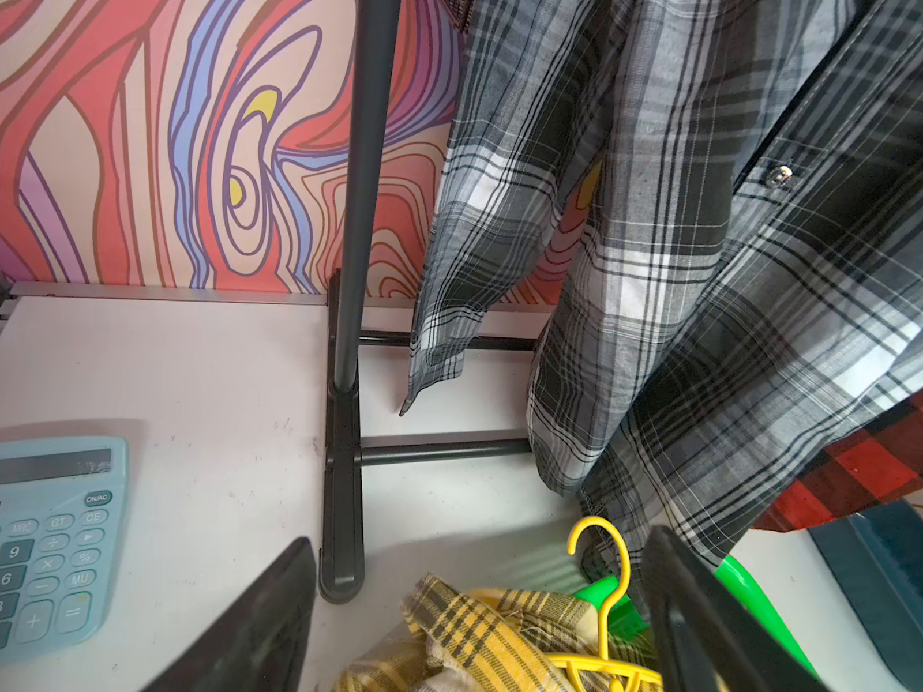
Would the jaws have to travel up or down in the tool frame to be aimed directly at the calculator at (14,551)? down
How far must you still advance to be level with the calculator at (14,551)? 13.2 centimeters
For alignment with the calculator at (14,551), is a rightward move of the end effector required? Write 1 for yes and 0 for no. 0
